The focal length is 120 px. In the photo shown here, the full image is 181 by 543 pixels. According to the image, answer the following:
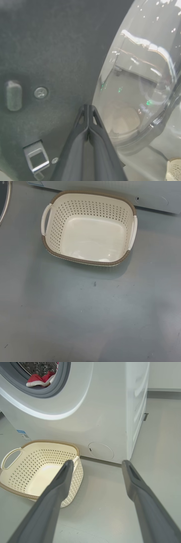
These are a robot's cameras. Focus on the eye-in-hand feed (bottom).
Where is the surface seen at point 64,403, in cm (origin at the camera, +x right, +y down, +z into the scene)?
(-8.7, -16.4, 43.0)

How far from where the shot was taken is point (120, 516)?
16.04 inches

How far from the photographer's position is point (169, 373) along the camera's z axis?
0.731 m

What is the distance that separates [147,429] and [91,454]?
0.358 m

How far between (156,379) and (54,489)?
3.108 feet

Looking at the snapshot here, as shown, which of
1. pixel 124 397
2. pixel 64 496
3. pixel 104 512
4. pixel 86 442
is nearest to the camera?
pixel 64 496

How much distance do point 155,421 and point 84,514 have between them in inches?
24.86

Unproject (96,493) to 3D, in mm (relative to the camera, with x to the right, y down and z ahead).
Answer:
(25, 159, 484)

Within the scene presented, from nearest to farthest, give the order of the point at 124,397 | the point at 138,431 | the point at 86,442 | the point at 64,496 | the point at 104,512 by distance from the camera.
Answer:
the point at 64,496 < the point at 124,397 < the point at 104,512 < the point at 86,442 < the point at 138,431

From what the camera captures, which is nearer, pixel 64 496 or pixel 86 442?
pixel 64 496

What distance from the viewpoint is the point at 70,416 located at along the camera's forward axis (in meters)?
0.437

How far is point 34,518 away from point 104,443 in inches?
16.75

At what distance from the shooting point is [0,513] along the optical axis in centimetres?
50.0

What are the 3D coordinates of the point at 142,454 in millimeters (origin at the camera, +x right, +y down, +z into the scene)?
(240, 10, 573)

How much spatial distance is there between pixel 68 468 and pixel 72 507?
415 mm

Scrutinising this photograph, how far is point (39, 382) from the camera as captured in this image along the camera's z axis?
45.8 centimetres

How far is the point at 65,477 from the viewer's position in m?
0.091

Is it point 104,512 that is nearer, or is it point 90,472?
point 104,512

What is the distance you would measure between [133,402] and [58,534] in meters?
0.493

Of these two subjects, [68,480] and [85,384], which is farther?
[85,384]

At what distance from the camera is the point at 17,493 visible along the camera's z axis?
39.3 cm

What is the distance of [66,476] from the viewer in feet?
0.304

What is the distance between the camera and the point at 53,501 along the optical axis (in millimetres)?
74
